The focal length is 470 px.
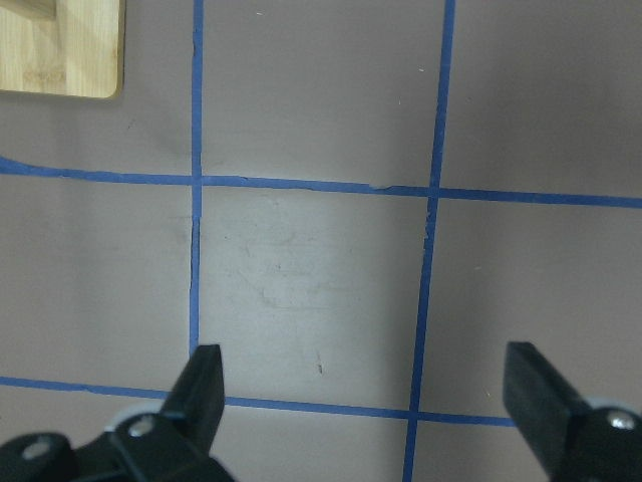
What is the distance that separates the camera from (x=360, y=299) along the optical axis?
1.587ft

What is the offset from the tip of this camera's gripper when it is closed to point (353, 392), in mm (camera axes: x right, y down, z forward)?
(15, 123, 339)

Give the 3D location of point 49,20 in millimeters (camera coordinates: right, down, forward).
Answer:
(-272, -213, 454)

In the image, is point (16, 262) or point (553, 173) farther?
point (16, 262)

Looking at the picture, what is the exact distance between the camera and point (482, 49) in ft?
1.45

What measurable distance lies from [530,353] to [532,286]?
37.0cm

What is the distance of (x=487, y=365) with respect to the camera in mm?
486

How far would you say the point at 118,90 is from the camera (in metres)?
0.46

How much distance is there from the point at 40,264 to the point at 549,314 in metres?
0.53

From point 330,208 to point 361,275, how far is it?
76mm

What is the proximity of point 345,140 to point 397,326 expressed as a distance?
0.647ft

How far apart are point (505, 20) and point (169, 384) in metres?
0.50

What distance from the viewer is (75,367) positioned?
0.51 metres

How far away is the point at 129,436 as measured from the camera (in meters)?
0.10

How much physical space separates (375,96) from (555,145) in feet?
0.59

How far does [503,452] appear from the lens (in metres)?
0.50

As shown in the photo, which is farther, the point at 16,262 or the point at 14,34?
the point at 16,262

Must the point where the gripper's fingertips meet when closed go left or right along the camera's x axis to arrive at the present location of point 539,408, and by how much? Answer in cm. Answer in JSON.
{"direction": "right", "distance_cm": 4.2}

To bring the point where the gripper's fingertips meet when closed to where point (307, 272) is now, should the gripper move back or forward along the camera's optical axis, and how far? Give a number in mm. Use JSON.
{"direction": "forward", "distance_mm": 324}

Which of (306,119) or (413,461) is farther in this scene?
(413,461)

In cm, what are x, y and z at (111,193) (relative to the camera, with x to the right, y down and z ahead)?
(-22.3, -4.7, 48.3)

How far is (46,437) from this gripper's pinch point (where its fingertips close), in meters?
0.09

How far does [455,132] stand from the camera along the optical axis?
0.45 meters

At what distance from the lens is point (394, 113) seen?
455 mm

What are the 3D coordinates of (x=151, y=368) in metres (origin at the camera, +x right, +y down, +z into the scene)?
(-0.192, 0.139, 0.508)
